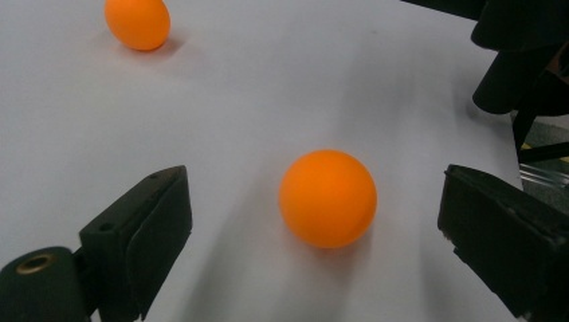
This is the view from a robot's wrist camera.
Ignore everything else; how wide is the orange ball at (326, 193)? Roughly 3.8cm.
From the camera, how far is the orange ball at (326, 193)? Roughly 10.5cm.
